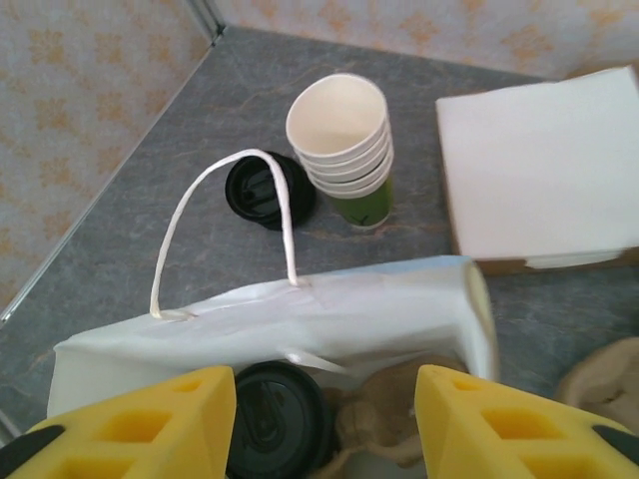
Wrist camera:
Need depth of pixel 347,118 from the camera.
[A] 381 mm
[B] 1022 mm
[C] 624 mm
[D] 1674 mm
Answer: [A] 381 mm
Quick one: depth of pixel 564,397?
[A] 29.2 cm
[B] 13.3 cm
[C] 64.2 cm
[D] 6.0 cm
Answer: [A] 29.2 cm
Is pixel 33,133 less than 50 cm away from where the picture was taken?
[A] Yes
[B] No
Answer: [B] No
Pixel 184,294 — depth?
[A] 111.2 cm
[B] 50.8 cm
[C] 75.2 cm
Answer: [B] 50.8 cm
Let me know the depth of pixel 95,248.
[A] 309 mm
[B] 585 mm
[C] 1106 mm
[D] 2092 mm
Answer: [B] 585 mm
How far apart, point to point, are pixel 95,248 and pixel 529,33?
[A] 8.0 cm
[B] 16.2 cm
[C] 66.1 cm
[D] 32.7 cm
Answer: [C] 66.1 cm
